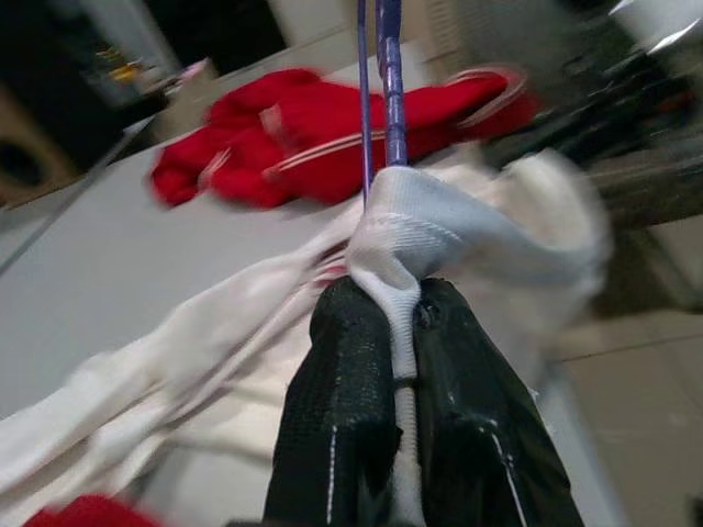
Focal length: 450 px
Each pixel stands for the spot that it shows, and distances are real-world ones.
The spot at 495,100 and the spot at 386,246 are 0.40 m apart.
Comparing the spot at 495,100 and the spot at 464,246, the more distant object is the spot at 495,100.
Relative to the camera, the spot at 369,389 sits at a depth of 0.06 m.
Going straight from the spot at 322,277 to the spot at 441,365 covers 0.26 m.
Straight-line distance, the spot at 464,246 to the spot at 196,167: 0.58 m.
The distance between the camera and the spot at 322,277 comes out to 0.32 m.
The scene depth at the spot at 196,167 is 0.60 m.
Measured from the camera, the spot at 386,246 is 0.08 m away.
